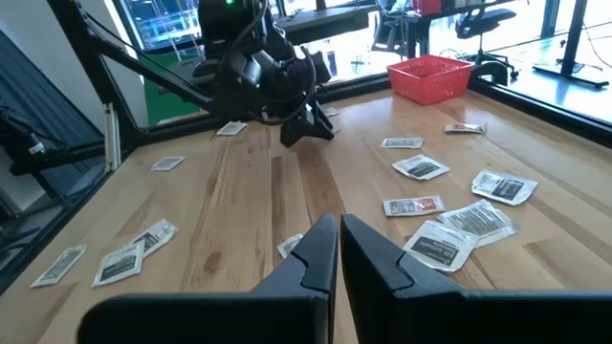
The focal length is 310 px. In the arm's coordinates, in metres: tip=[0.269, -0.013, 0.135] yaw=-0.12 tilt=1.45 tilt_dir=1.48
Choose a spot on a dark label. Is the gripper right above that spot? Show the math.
Dark label: at (430, 247)
Spot straight below the gripper: below the image
Error right in the image: about 0.068 m
Error up in the image: about 0.131 m
Image right, in the arm's axes = (cos(yaw), sin(yaw)) = (cos(-0.12), sin(-0.12)) = (0.993, -0.120)
Image up, in the arm's axes = (-sin(yaw), cos(yaw)) = (0.120, 0.993)
Move = error right * image right + error up * image up = 0.068 * (0.993, -0.120) + 0.131 * (0.120, 0.993) = (0.083, 0.122) m
Goal = tip + move = (0.269, -0.013) + (0.083, 0.122) = (0.352, 0.109) m
Distance to move = sqrt(0.083^2 + 0.122^2) = 0.148 m
Lined up (within 0.02 m)? 0.148 >= 0.02, so no
